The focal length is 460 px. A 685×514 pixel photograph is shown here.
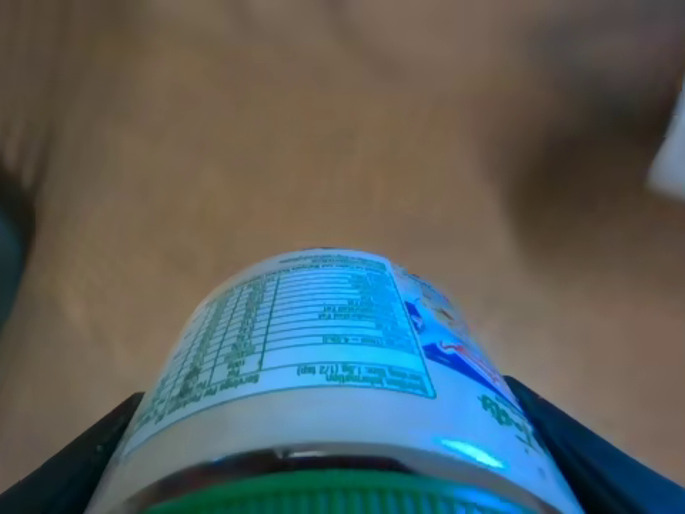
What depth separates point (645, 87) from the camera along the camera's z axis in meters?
0.17

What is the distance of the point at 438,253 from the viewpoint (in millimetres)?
201

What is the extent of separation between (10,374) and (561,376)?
0.39m

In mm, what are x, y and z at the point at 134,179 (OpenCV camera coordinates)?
(-134, -50, 288)

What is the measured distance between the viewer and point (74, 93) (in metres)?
0.32

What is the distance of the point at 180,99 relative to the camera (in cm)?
27.2

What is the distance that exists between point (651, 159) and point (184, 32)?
25.0cm

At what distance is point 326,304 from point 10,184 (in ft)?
1.28

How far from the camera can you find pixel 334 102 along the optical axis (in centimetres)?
22.5

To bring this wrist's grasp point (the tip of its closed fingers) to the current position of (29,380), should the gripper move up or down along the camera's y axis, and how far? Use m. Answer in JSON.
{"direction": "down", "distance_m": 0.060}

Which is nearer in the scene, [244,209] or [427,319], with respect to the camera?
[427,319]

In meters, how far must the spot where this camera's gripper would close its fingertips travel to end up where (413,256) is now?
0.12

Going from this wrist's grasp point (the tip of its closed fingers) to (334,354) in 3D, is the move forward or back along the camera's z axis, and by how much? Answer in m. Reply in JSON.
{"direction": "back", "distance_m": 0.031}

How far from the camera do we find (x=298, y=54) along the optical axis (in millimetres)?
235

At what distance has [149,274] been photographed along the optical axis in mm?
280

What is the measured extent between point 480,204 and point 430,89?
56 mm

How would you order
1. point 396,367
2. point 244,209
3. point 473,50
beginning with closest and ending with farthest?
point 396,367 < point 473,50 < point 244,209

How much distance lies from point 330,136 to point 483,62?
0.07m

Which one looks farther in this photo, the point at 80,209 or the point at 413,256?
the point at 80,209

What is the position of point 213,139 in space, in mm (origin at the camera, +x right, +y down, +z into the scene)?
(-74, -67, 259)

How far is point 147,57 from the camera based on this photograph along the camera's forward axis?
287 millimetres

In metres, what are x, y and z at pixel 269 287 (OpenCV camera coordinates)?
(-0.014, 0.006, 0.084)

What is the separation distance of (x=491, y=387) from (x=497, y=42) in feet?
0.55

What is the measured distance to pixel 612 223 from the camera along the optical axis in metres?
0.17

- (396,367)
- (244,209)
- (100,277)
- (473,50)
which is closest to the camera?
(396,367)

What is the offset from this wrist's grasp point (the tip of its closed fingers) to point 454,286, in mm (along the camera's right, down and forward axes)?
(53, -22, 103)

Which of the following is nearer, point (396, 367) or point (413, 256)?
point (396, 367)
